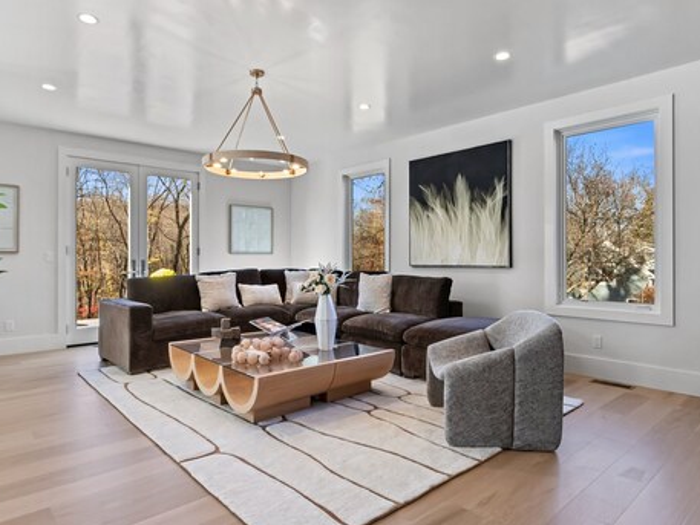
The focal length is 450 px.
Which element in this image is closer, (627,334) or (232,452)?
(232,452)

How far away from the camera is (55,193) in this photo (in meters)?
5.23

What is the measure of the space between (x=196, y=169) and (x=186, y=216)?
2.25 feet

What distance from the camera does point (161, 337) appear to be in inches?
170

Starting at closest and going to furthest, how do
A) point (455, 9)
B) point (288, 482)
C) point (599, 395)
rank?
point (288, 482) < point (455, 9) < point (599, 395)

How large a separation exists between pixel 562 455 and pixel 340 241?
436 cm

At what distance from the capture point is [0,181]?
16.1ft

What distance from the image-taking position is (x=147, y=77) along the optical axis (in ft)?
12.1

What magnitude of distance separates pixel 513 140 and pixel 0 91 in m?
4.84

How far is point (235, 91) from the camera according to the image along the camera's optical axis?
4018 millimetres

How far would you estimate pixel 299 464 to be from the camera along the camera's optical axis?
2332 millimetres

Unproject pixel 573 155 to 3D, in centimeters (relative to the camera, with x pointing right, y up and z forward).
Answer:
(212, 102, 432)

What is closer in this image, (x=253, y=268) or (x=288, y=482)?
(x=288, y=482)

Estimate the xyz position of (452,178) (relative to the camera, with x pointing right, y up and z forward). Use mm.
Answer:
(1152, 951, 5103)

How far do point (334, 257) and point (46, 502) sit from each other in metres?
4.80

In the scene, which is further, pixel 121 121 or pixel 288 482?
pixel 121 121

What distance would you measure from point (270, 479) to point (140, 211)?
463cm

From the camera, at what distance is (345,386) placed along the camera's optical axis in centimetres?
340

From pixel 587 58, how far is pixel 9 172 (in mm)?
5796

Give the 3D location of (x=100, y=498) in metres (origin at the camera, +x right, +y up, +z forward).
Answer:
(-1.12, -1.05, 2.03)

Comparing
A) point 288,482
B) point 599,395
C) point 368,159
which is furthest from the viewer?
point 368,159

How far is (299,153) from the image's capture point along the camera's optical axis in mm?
6434

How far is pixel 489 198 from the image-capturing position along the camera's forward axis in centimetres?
477
